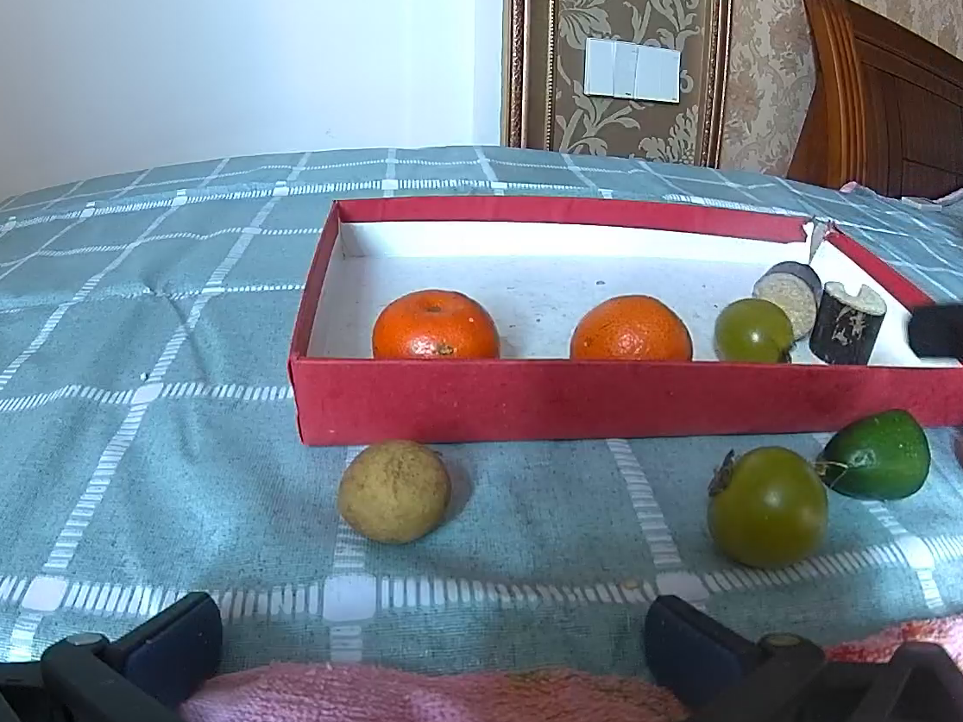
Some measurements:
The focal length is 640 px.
(1) Which one is farther, camera-wise: the red box or the checked green cloth?
Solution: the checked green cloth
(2) Of the two, the yellowish fruit at 394,492 and the pink towel, which one is farther back?
Solution: the yellowish fruit
(3) For my lab report, what is the width of the yellowish fruit at 394,492? I need it in centimetres.
Solution: 3.1 centimeters
(4) Depth check: which is nearer the camera, the wooden headboard or the green round fruit at 752,329?
Solution: the green round fruit
